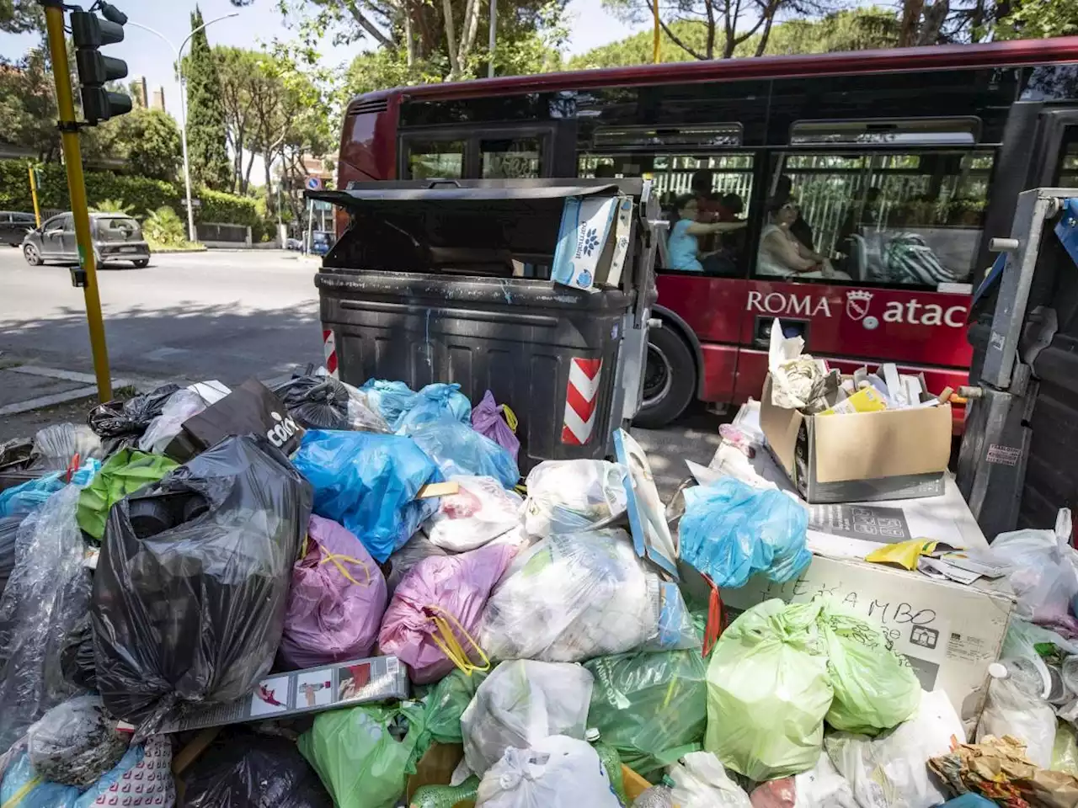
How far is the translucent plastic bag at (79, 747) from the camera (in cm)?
168.0
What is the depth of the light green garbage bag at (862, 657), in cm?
186.3
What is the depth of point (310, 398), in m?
2.920
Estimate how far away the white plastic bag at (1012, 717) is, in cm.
184.6
